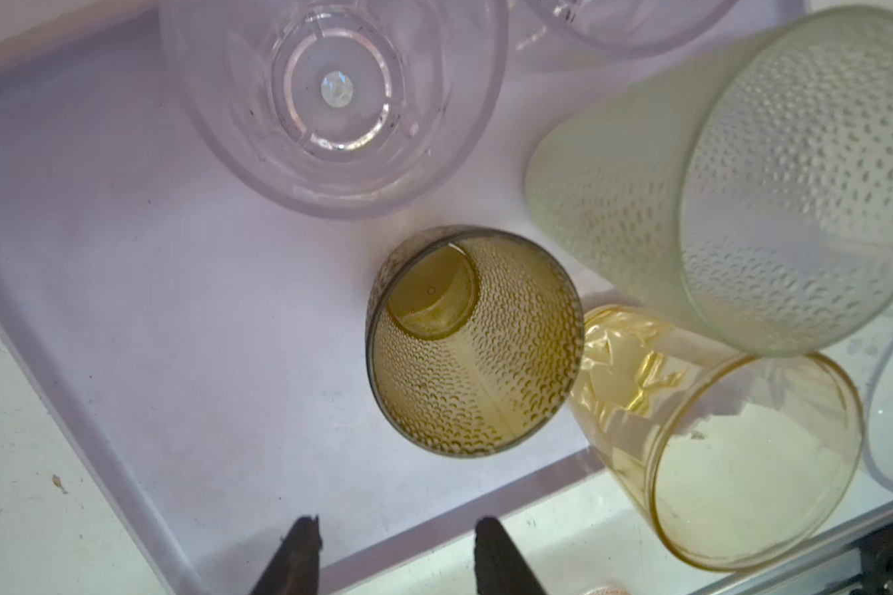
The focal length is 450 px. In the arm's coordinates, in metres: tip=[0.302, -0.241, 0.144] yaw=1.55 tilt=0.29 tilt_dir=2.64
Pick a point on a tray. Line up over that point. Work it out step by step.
Tray: at (173, 301)
Going straight down, the gripper lands at: (354, 347)
Error right in the image ~ -0.082 m
Error up in the image ~ 0.024 m
Image right, in the arm's axes = (cos(yaw), sin(yaw)) = (cos(1.55), sin(1.55)) = (0.021, 1.000)
Image up, in the arm's axes = (-sin(yaw), cos(yaw)) = (-1.000, 0.021)
Move = error right * image right + error up * image up = -0.082 * (0.021, 1.000) + 0.024 * (-1.000, 0.021) = (-0.026, -0.081) m
Target = tip + move = (0.302, -0.241) + (-0.026, -0.081) = (0.276, -0.322) m
Length of the move = sqrt((-0.026)**2 + (-0.081)**2) = 0.085 m
Lined up before the move (within 0.02 m)? 0.085 >= 0.02, so no
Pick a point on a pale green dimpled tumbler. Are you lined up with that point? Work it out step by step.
Pale green dimpled tumbler: at (688, 165)
Going straight down, the gripper lands at: (354, 347)
Error right in the image ~ 0.070 m
Error up in the image ~ 0.074 m
Image right, in the arm's axes = (cos(yaw), sin(yaw)) = (cos(1.55), sin(1.55)) = (0.021, 1.000)
Image up, in the arm's axes = (-sin(yaw), cos(yaw)) = (-1.000, 0.021)
Move = error right * image right + error up * image up = 0.070 * (0.021, 1.000) + 0.074 * (-1.000, 0.021) = (-0.073, 0.072) m
Target = tip + move = (0.302, -0.241) + (-0.073, 0.072) = (0.229, -0.169) m
Length of the move = sqrt((-0.073)**2 + 0.072**2) = 0.103 m
Lined up (within 0.02 m)? 0.103 >= 0.02, so no
